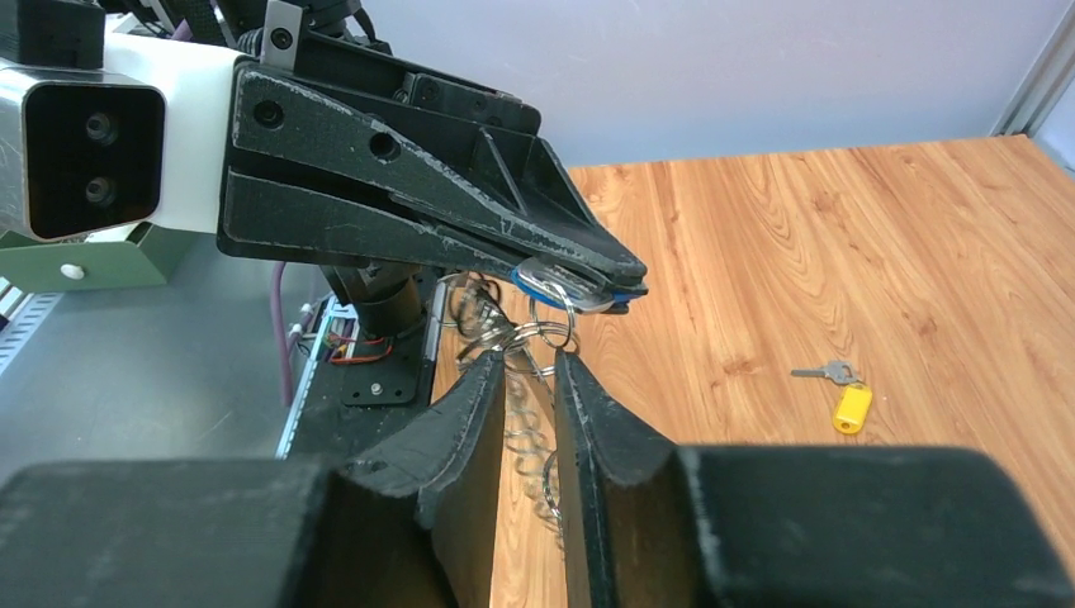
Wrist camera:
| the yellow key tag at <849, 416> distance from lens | 44 centimetres |
